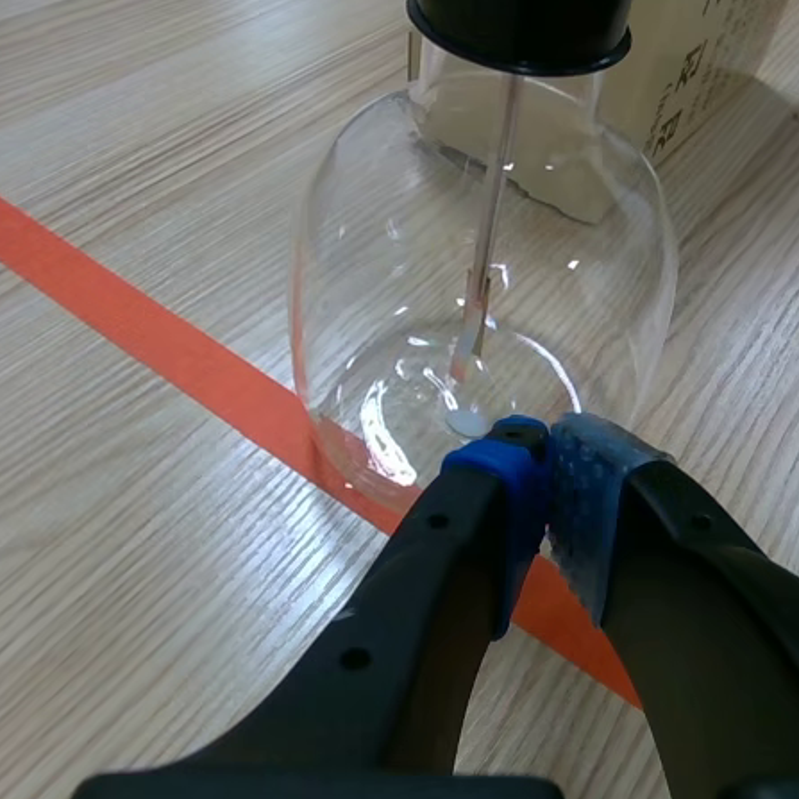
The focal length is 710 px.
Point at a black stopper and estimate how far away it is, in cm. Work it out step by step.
Position in the image: (517, 24)
Edges: (417, 25), (626, 25)
Size in the image = 626 - 417 = 209 px
Real size ≈ 3.5 cm
Depth = focal length * real size / size in the image = 710 * 3.5 / 209 = 11.9 cm
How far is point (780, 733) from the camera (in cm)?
7.8
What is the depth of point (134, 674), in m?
0.159
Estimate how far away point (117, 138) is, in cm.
27.7
